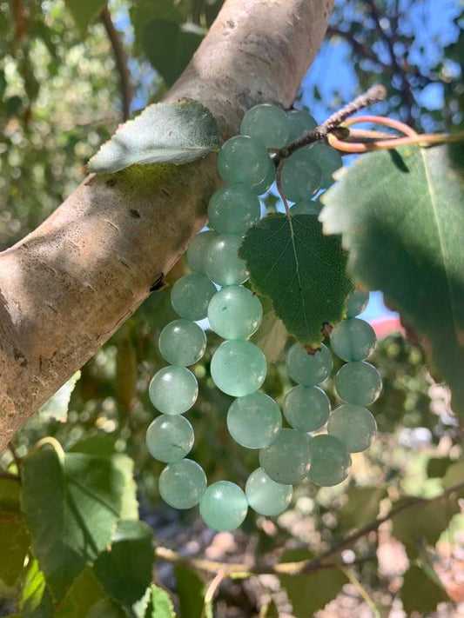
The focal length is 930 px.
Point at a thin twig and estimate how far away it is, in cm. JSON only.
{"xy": [118, 62], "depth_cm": 28.2}
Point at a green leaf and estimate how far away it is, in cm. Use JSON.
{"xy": [71, 509], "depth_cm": 17.3}
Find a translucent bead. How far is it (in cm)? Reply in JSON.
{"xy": [286, 457], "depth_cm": 14.2}
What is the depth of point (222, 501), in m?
0.146
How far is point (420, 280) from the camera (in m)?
0.123
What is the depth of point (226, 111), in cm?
15.7
